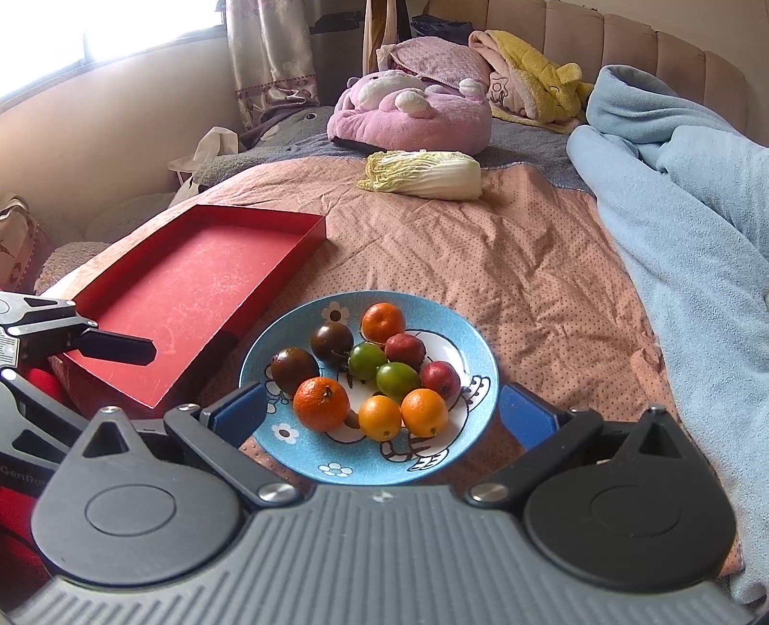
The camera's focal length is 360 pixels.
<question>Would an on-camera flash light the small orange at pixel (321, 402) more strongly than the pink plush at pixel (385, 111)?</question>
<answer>Yes</answer>
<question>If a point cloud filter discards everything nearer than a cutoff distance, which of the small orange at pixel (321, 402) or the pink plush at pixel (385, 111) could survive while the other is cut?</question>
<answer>The pink plush</answer>
